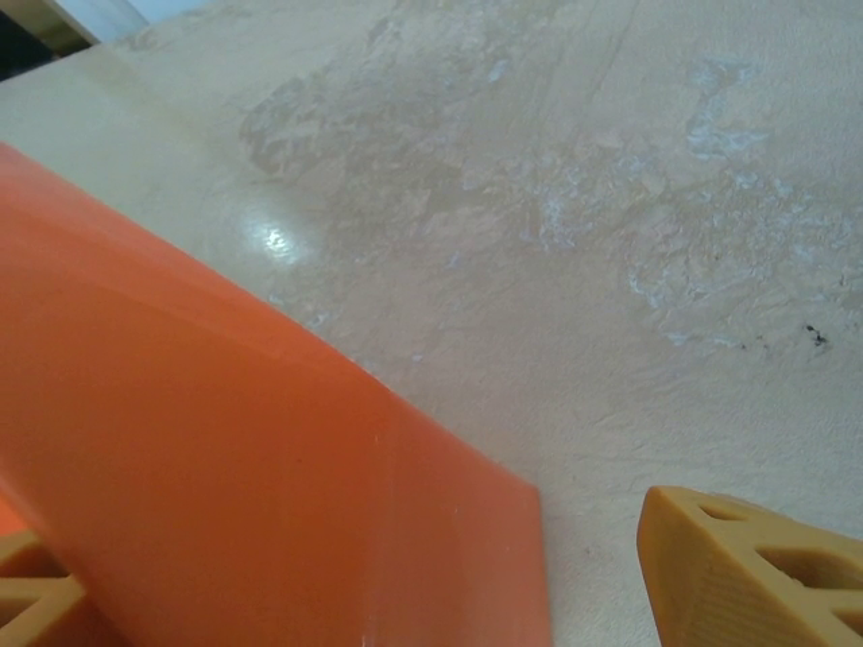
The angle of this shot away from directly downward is 28 deg.
